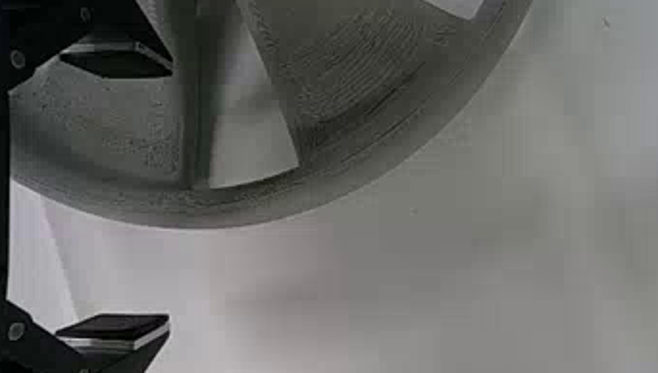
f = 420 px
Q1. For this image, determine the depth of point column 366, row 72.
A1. ~6.9 inches

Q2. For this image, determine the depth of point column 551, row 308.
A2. ~6.9 inches

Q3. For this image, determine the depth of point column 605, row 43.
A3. ~6.9 inches

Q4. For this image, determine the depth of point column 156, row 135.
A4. ~7.8 inches

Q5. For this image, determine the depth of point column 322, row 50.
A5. ~7.0 inches

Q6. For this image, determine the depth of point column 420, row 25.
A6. ~6.8 inches

